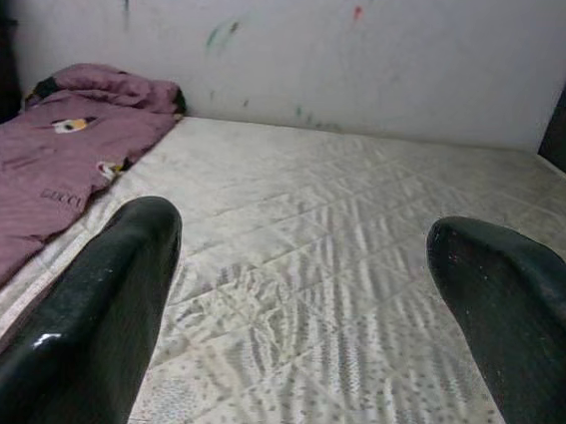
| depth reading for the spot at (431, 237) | 4.0 inches |
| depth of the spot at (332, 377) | 21.3 inches |
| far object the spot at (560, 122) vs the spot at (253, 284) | the spot at (560, 122) |
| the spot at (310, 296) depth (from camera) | 26.5 inches |
